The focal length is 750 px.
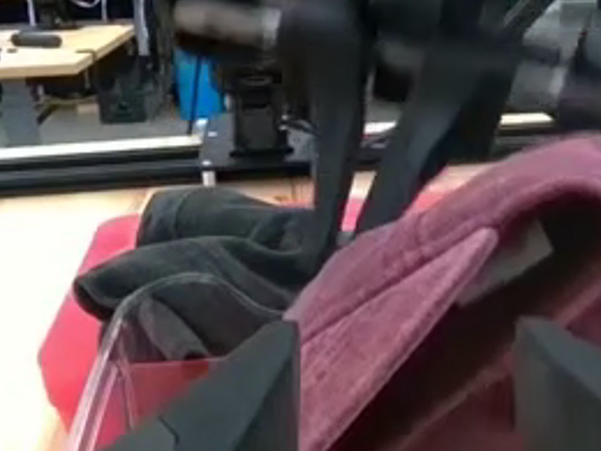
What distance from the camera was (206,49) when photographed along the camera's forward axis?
0.28 m

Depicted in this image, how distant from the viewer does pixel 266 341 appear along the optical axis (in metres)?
0.10

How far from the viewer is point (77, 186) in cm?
76.8

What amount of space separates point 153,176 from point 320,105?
0.54 m

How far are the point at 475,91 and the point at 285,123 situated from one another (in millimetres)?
542

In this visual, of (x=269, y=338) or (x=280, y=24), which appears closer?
(x=269, y=338)

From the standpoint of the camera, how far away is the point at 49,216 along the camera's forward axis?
69.9 centimetres

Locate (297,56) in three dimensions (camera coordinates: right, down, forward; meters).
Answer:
(-0.001, -0.056, 0.250)

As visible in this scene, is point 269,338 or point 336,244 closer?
point 269,338

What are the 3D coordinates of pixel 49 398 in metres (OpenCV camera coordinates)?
(-0.141, 0.098, 0.431)

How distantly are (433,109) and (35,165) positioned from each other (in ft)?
2.13

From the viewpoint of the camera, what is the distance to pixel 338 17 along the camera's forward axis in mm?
244

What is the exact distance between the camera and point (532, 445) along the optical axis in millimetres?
95

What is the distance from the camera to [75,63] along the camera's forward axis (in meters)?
1.91

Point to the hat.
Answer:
(525, 269)

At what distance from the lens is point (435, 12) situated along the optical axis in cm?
23.9

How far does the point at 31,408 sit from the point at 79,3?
3421mm
